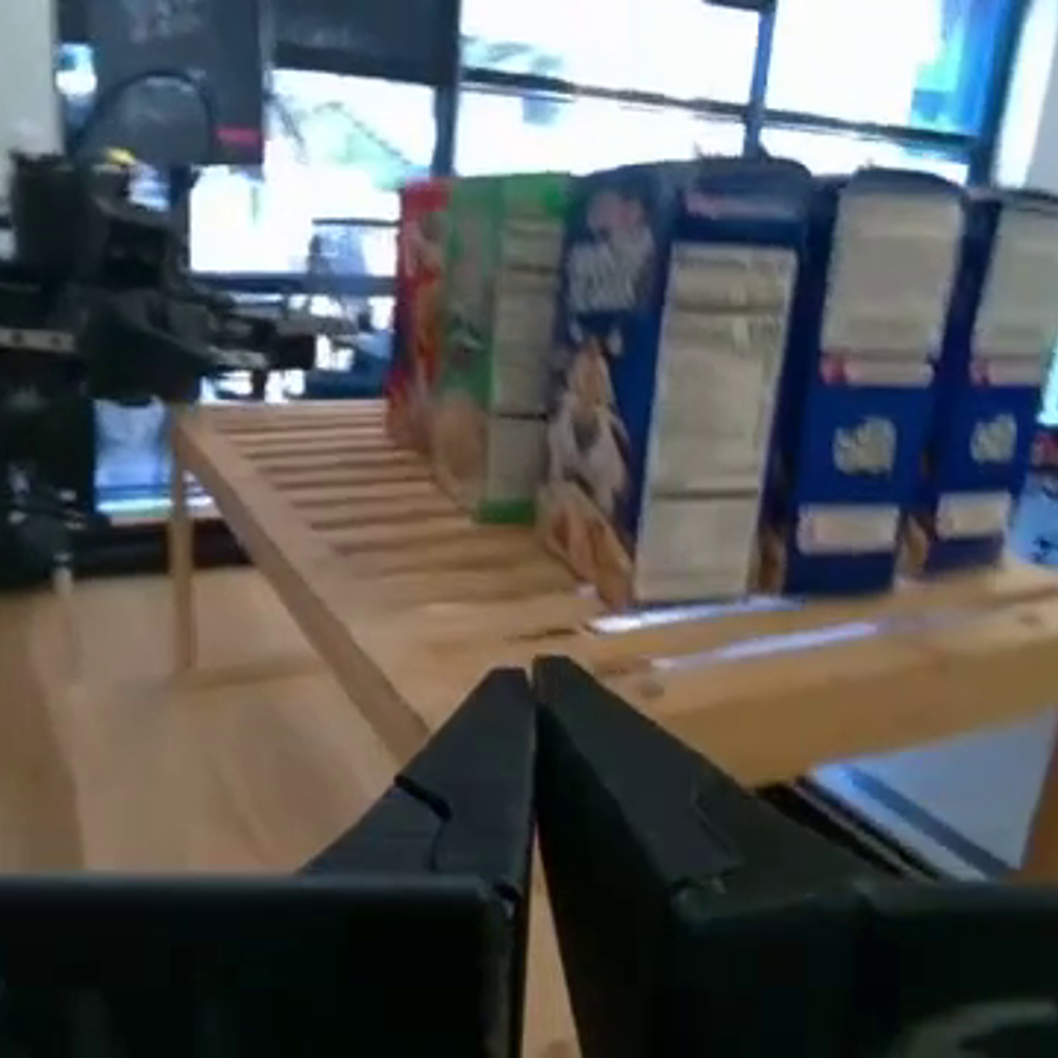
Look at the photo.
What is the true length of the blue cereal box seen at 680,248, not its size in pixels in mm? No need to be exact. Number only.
118

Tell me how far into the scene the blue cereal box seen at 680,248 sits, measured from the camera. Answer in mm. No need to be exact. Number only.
242

